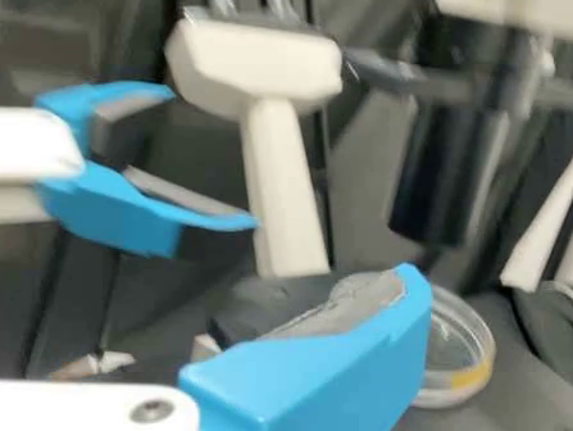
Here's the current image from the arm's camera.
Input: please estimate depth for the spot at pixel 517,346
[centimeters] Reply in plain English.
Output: I'd say 34.3 cm.
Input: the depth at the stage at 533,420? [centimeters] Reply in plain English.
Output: Looks like 28.0 cm.
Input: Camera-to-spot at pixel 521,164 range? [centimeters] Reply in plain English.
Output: Estimated at 99.8 cm.
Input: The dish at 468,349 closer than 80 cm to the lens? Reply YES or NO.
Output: YES.
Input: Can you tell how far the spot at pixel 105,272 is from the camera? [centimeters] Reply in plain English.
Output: I'd say 102.8 cm.
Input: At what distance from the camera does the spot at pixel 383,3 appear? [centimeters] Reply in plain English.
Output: It's about 81.7 cm away.
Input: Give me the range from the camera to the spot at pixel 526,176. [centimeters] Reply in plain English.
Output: About 101.1 cm.
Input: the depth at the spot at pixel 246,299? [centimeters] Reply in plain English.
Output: 34.8 cm, roughly.
